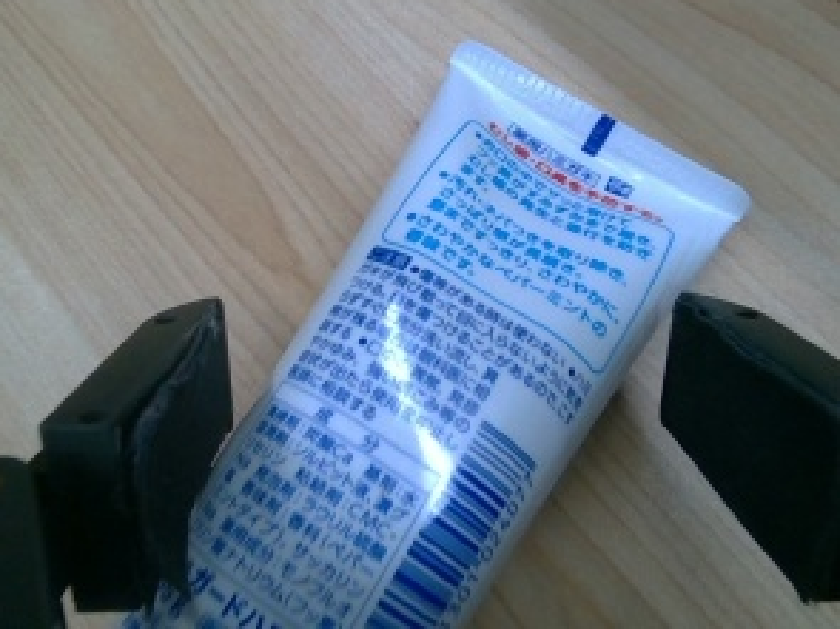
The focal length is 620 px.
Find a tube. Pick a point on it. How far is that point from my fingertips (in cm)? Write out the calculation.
Where the fingertips would meet: pixel (446, 323), depth ≈ 11.2 cm
Tube: pixel (508, 288), depth ≈ 9.5 cm
Forward = object depth - fingertip depth = 9.5 - 11.2 = -1.7 cm
Right of the fingertips ≈ 0.8 cm
Down from the fingertips ≈ -0.6 cm
Straight-line distance = √(forward² + right² + down²) = √((-1.7)² + 0.8² + (-0.6)²) = 2.0 cm
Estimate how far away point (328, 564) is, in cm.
8.0
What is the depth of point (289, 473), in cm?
8.5
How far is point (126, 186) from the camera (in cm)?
12.6
